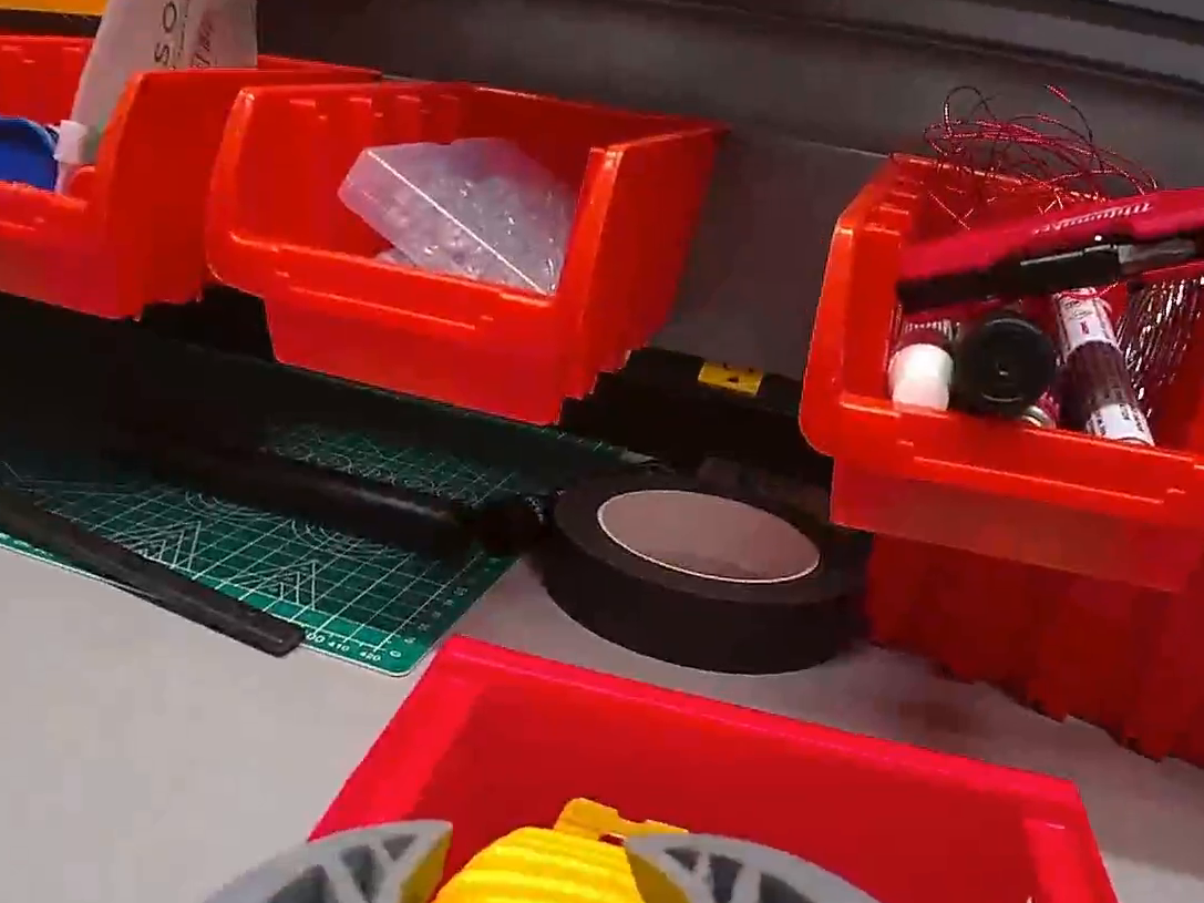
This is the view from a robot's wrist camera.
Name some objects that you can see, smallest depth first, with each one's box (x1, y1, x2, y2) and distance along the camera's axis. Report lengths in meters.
red plastic bin: [206, 82, 723, 423], 0.285 m
clear plastic bag: [338, 138, 576, 295], 0.314 m
black tape roll: [538, 471, 868, 674], 0.350 m

